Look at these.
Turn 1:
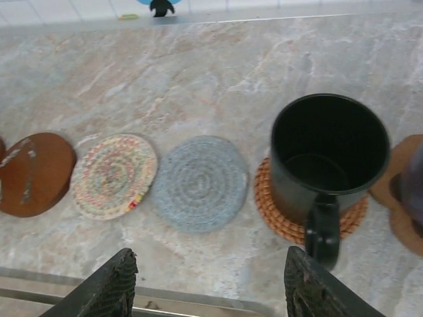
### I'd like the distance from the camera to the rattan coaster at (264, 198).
From the lens, the rattan coaster at (264, 198) is about 11.6 in away.

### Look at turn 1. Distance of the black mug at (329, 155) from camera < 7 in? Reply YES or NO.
NO

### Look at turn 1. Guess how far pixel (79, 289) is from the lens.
The camera sees pixel (79, 289) at a depth of 2.6 in.

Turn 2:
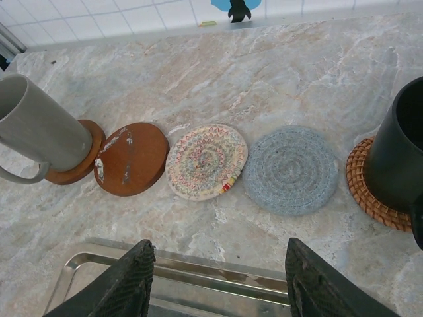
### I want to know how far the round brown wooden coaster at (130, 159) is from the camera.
Measured from the camera, the round brown wooden coaster at (130, 159) is 13.7 in away.

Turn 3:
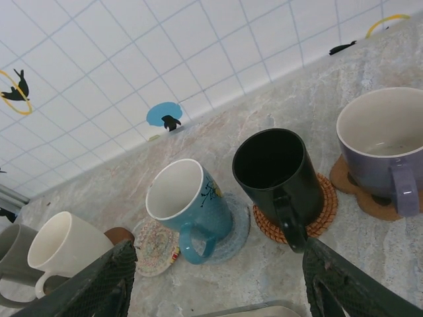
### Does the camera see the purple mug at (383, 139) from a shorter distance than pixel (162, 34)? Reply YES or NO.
YES

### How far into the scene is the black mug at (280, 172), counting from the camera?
In camera coordinates, the black mug at (280, 172) has a depth of 13.1 in.

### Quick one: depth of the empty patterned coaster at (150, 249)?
The range from the camera to the empty patterned coaster at (150, 249) is 15.8 in.

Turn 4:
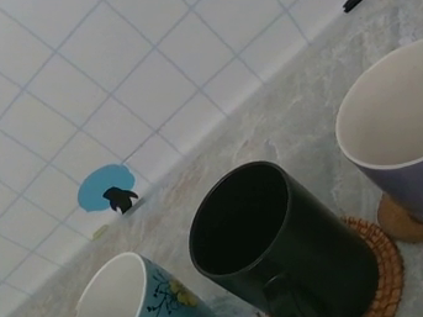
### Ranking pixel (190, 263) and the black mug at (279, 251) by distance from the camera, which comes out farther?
Checking pixel (190, 263) against the black mug at (279, 251), the farther from the camera turns out to be pixel (190, 263).

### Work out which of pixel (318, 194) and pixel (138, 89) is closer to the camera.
Out of pixel (318, 194) and pixel (138, 89), closest to the camera is pixel (318, 194).

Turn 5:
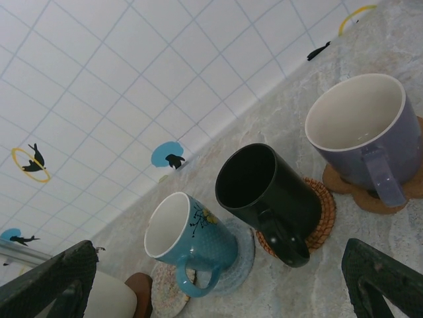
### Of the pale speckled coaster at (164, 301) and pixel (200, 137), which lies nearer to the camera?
Of the pale speckled coaster at (164, 301) and pixel (200, 137), nearest the camera position is the pale speckled coaster at (164, 301).

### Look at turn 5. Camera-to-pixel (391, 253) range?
Relative to the camera, pixel (391, 253) sits at a depth of 9.1 in.

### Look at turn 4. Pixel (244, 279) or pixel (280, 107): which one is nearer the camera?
Pixel (244, 279) and pixel (280, 107) differ in depth, and the closer of them is pixel (244, 279).

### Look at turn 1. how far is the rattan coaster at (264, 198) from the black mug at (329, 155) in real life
A string stretched from the black mug at (329, 155) to the rattan coaster at (264, 198) would measure 2.9 in.

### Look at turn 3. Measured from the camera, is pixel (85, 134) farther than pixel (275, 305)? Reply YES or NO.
YES

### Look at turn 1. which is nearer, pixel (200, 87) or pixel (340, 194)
Looking at pixel (200, 87) and pixel (340, 194), the camera sits closer to pixel (340, 194).

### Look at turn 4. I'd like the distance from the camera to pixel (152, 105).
The camera is separated from pixel (152, 105) by 23.0 in.

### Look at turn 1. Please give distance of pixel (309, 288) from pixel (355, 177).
A straight line from pixel (309, 288) to pixel (355, 177) would be 8.4 in long.

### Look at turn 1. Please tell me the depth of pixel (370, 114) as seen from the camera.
The camera is separated from pixel (370, 114) by 8.3 in.

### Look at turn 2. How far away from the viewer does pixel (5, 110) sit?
The depth of pixel (5, 110) is 12.9 in.

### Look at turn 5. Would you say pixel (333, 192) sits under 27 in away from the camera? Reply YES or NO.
YES

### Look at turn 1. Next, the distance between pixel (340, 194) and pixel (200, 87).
The straight-line distance between pixel (340, 194) and pixel (200, 87) is 9.5 in.

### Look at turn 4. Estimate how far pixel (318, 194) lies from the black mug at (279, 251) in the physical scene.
Measured point to point, the black mug at (279, 251) and pixel (318, 194) are 5.9 in apart.

